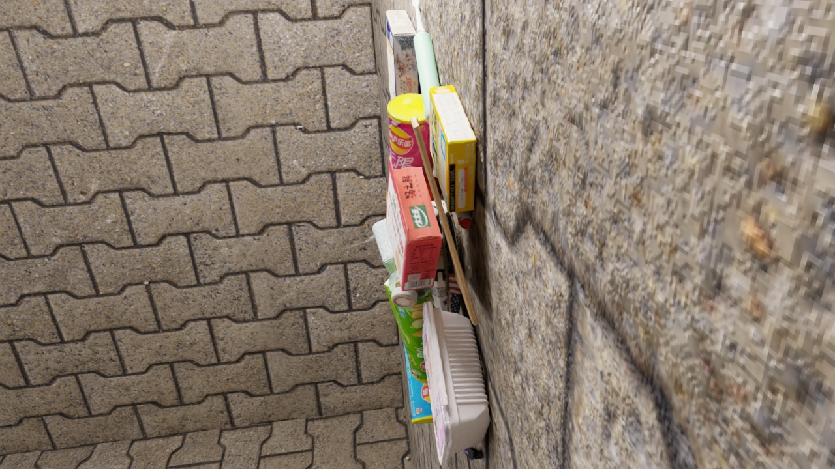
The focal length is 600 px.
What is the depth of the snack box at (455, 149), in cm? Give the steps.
Opposite edges: (451, 86), (456, 212)
Physical size across the line of sight ~ 14.1 cm
Size in pixels = sqrt((456 - 451)**2 + (212 - 86)**2) = 126 px
Depth = focal length * physical size / size in pixels = 600 * 14.1 / 126 = 67.1 cm
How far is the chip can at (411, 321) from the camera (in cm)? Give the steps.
Opposite edges: (393, 273), (425, 382)
Physical size across the line of sight ~ 17.2 cm
Size in pixels = sqrt((425 - 393)**2 + (382 - 273)**2) = 114 px
Depth = focal length * physical size / size in pixels = 600 * 17.2 / 114 = 90.5 cm
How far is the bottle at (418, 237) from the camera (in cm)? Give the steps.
Opposite edges: (403, 168), (425, 288)
Physical size across the line of sight ~ 17.2 cm
Size in pixels = sqrt((425 - 403)**2 + (288 - 168)**2) = 122 px
Depth = focal length * physical size / size in pixels = 600 * 17.2 / 122 = 84.6 cm
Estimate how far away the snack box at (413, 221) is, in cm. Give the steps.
Opposite edges: (400, 168), (427, 288)
Physical size across the line of sight ~ 14.7 cm
Size in pixels = sqrt((427 - 400)**2 + (288 - 168)**2) = 123 px
Depth = focal length * physical size / size in pixels = 600 * 14.7 / 123 = 71.7 cm
